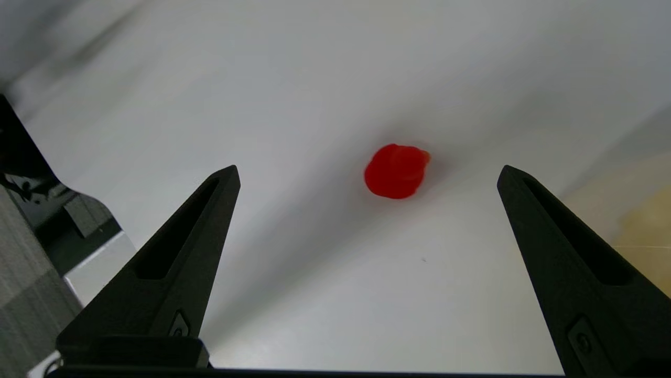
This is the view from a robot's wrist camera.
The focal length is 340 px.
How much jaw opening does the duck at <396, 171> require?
2.0in
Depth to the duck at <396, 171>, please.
11.7in
